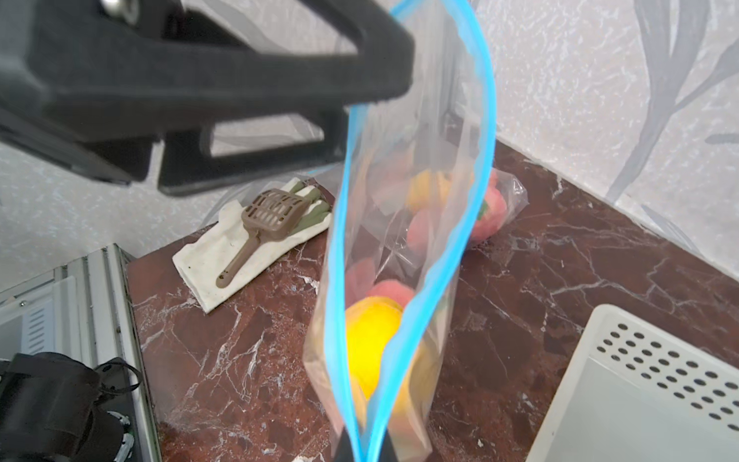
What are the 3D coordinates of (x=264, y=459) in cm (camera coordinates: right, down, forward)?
(-11.0, 22.4, 34.1)

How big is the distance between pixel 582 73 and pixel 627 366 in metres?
0.420

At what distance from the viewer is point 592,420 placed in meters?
0.350

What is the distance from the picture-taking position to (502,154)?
0.662 metres

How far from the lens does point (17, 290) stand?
1.630 ft

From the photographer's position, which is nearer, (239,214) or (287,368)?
(287,368)

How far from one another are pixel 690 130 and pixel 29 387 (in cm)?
78.2

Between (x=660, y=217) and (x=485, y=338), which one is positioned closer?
(x=485, y=338)

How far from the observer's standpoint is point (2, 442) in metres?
0.230

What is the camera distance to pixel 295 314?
0.451 metres

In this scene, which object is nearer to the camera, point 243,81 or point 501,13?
point 243,81

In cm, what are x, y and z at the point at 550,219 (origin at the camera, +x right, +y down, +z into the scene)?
(29.2, -1.6, 54.4)

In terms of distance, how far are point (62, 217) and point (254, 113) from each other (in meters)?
0.608

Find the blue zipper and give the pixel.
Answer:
(488, 111)

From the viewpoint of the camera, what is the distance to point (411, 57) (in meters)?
0.094

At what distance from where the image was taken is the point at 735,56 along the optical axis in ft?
1.345

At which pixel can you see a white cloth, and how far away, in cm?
(206,270), 49.7 cm

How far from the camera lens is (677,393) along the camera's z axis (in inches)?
13.59

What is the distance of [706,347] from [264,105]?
555 millimetres
